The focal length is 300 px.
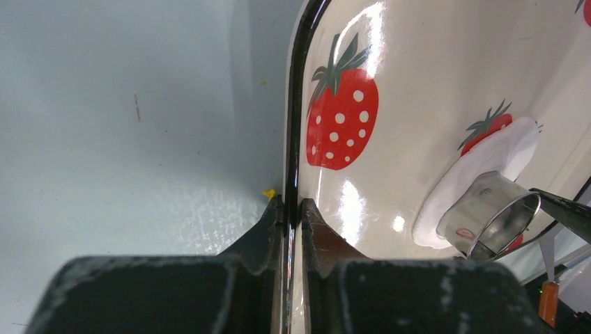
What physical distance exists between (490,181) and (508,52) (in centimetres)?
8.9

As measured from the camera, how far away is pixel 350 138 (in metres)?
0.14

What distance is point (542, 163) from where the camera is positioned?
269 mm

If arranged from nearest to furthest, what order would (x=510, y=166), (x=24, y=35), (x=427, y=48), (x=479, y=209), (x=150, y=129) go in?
(x=24, y=35) → (x=150, y=129) → (x=427, y=48) → (x=479, y=209) → (x=510, y=166)

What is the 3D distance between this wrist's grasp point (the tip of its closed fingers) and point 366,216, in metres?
0.06

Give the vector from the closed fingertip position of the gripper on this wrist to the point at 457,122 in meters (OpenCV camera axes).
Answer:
(0.096, -0.046, 0.027)

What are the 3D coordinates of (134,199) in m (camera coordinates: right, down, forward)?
(-0.064, 0.012, 0.116)

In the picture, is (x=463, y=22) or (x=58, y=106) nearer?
(x=58, y=106)

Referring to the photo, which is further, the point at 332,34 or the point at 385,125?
the point at 385,125

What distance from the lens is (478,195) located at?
8.14 inches

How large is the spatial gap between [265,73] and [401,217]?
0.484ft

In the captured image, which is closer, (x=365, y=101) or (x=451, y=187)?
(x=365, y=101)

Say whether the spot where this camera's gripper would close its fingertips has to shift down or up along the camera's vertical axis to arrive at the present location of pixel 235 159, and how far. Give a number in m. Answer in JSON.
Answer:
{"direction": "up", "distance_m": 0.022}

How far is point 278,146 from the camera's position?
13.3 cm

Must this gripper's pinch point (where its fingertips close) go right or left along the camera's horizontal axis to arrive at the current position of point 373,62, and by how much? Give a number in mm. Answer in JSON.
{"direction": "right", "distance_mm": 33}

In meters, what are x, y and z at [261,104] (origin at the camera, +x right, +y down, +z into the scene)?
(-0.014, -0.025, 0.118)

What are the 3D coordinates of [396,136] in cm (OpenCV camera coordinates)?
(5.2, -1.7, 15.8)

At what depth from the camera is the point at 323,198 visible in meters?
0.16

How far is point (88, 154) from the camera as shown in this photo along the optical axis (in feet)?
0.33

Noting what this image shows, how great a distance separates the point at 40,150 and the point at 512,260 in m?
0.48

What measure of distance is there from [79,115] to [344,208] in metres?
0.13

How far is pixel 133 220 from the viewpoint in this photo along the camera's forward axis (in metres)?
0.12

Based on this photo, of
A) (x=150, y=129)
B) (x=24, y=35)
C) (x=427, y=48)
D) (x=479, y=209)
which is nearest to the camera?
(x=24, y=35)

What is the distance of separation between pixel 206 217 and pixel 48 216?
5.7cm

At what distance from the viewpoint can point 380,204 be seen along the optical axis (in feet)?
0.62

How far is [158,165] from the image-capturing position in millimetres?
113

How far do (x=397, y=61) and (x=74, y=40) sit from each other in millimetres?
117
